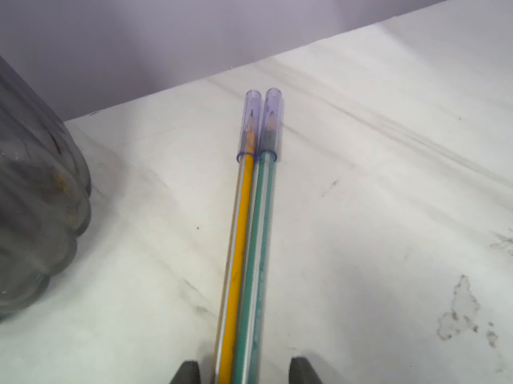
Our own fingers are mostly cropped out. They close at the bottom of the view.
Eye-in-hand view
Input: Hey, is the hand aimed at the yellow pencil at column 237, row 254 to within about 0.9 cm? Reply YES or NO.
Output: NO.
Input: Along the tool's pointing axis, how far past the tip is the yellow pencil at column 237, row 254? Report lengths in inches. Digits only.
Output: 1.6
